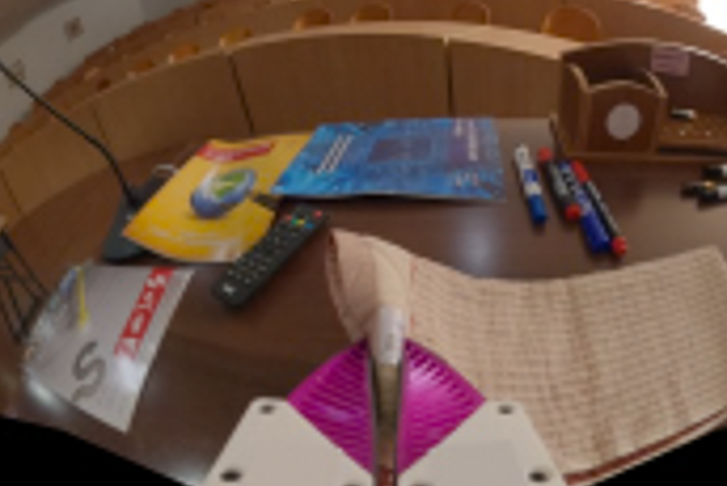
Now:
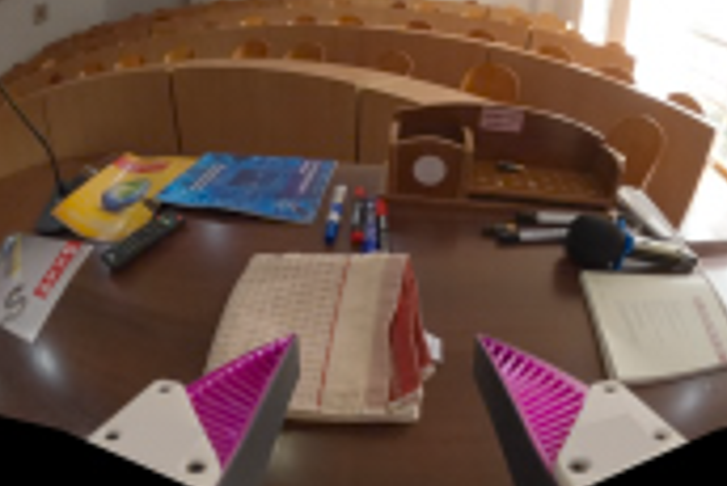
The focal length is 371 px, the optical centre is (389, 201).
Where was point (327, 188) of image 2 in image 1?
[503, 151]
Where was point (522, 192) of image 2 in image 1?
[700, 142]
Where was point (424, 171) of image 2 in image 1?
[618, 123]
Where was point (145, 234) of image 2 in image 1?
[274, 246]
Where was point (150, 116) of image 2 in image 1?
[215, 102]
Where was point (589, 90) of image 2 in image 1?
[668, 29]
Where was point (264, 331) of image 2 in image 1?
[533, 376]
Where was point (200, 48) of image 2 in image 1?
[256, 28]
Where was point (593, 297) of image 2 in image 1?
out of view
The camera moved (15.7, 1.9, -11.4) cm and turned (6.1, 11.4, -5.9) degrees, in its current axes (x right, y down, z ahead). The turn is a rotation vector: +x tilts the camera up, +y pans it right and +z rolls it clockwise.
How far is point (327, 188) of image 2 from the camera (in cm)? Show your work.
Same point in image 1: (503, 151)
Lens distortion: small
With the camera's turn undone = (503, 151) rotated by (-6.1, -11.4, 5.9) degrees = (428, 200)
Disparity in x = 428 - 327 = 101 px
Pixels from centre = 428 - 389 = 39 px
Depth = (focal length * move right - pixels from centre * move ahead) / disparity = (371 * 15.7 - 39 * (-11.4)) / 101 = (5824.7 - (-444.6)) / 101 = 6269.3 / 101 = 62.1 cm
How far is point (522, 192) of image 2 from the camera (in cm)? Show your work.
Same point in image 1: (700, 142)
Lens distortion: too large to triangulate
Estimated depth ~ 57.6 cm
